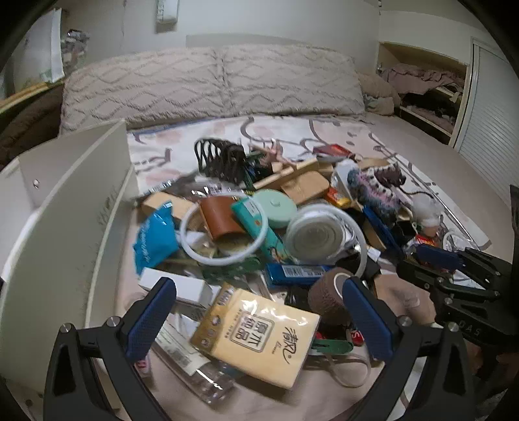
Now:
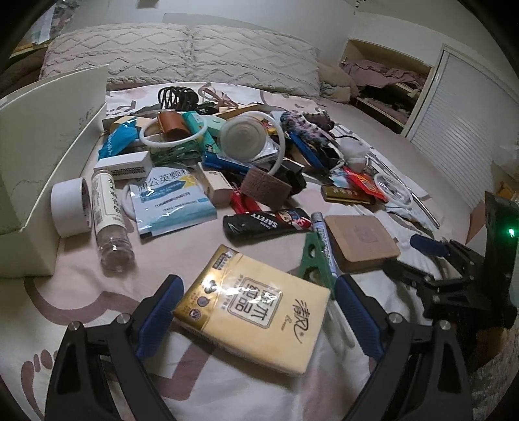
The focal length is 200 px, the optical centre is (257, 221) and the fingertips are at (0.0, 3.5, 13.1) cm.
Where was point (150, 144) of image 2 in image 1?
[198, 260]
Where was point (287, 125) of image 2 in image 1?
[358, 192]
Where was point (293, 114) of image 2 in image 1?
[361, 171]
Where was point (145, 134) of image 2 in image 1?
[188, 229]
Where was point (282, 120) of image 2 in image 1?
[349, 182]
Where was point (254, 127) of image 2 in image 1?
[328, 225]
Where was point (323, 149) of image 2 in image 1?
[399, 224]
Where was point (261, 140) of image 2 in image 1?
[337, 238]
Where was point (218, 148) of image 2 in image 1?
[284, 249]
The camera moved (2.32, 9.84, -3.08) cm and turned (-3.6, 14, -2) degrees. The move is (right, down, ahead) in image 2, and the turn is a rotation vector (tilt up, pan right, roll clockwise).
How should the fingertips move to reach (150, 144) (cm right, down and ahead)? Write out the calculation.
In image 1: (198, 260)
Lens distortion: too large to triangulate
Depth by eye ≈ 17.3 cm
Right of the camera ≈ -11.0 cm
Down from the camera ≈ -7.9 cm
Offset = (right, down, depth) - fingertips = (-11.0, -7.9, 17.3) - (0.0, 3.5, 13.1) = (-11.0, -11.4, 4.2) cm
Would the fingertips close on that exact spot? no
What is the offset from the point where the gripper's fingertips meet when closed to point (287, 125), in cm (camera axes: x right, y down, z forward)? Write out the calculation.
In image 1: (358, 192)
Lens distortion: too large to triangulate
Depth by eye ≈ 27.3 cm
Right of the camera ≈ 4.5 cm
Down from the camera ≈ -14.5 cm
Offset = (right, down, depth) - fingertips = (4.5, -14.5, 27.3) - (0.0, 3.5, 13.1) = (4.5, -18.0, 14.2) cm
Would the fingertips close on that exact spot? no
